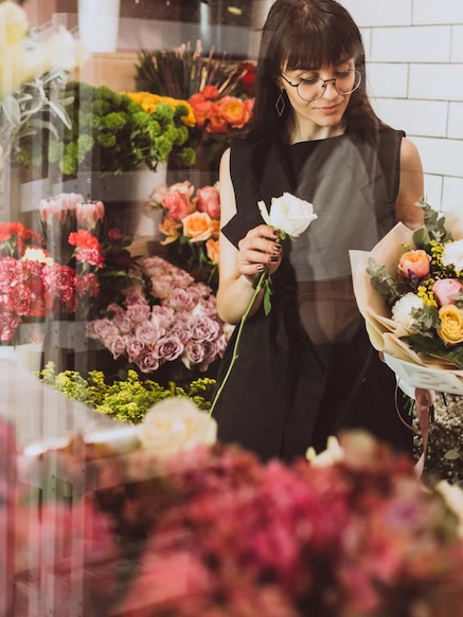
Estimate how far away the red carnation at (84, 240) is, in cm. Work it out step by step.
Edges: (67, 240), (100, 244)
Real span ≈ 4.0 cm
Span in the image = √((100 − 67)² + (244 − 240)²) = 33 px
Focal length ≈ 850 px
Depth = focal length × real span ÷ span in the image = 850 × 4.0 ÷ 33 = 103.0 cm
